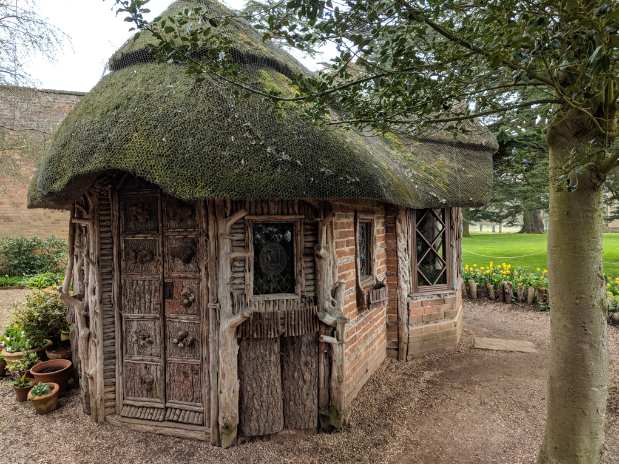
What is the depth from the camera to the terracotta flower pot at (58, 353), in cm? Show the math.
Opposite edges: (46, 354), (71, 352)
Physical size across the line of sight ≈ 38.4 cm
Size in the image = √((71 − 46)² + (354 − 352)²) = 25 px
Focal length ≈ 360 px
Depth = focal length × physical size ÷ size in the image = 360 × 38.4 ÷ 25 = 553.0 cm
